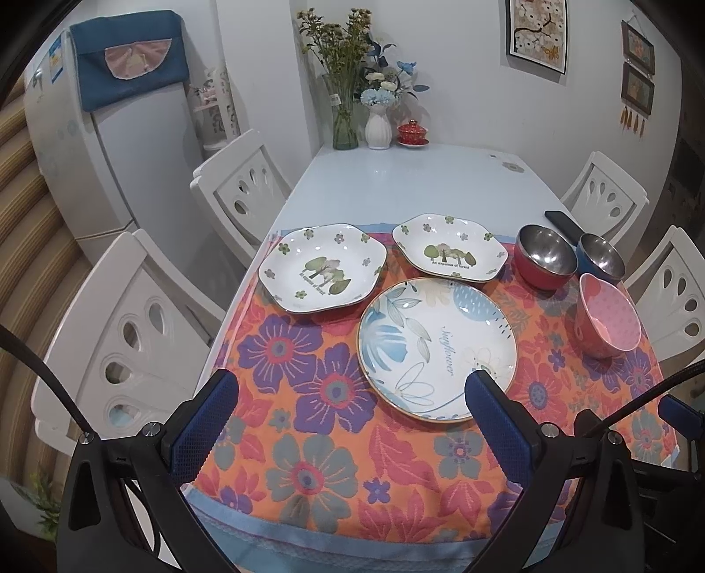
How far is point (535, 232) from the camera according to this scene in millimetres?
380

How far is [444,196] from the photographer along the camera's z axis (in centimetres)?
58.8

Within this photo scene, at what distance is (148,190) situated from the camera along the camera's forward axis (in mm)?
719

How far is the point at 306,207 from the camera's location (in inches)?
23.13

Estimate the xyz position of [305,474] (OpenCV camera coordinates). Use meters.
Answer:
(-0.046, 0.186, 0.233)

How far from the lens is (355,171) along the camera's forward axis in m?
0.71

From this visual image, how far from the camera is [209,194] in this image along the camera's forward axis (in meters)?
0.47

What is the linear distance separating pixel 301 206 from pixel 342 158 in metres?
0.32

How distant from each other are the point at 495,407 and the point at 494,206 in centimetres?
61.7

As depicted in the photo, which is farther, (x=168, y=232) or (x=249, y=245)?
(x=168, y=232)

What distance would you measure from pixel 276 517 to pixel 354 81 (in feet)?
3.49

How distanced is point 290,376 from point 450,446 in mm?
203

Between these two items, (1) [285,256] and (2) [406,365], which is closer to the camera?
(2) [406,365]

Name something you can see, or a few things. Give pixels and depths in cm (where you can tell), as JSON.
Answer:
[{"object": "flowered cloth", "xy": [309, 441], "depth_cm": 25.9}, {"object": "round blue-leaf plate", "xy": [436, 348], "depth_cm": 31.7}, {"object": "red steel bowl", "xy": [547, 256], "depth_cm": 37.6}, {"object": "black phone", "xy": [564, 223], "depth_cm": 49.4}, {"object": "pink bowl", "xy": [608, 320]}, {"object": "red lidded cup", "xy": [412, 132], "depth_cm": 78.5}]

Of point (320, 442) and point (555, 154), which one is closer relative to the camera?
point (320, 442)

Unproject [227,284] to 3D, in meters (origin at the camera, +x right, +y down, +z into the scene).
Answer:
(-0.656, -0.057, 1.346)

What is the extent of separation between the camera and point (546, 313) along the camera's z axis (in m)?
0.34

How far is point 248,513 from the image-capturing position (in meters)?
0.20
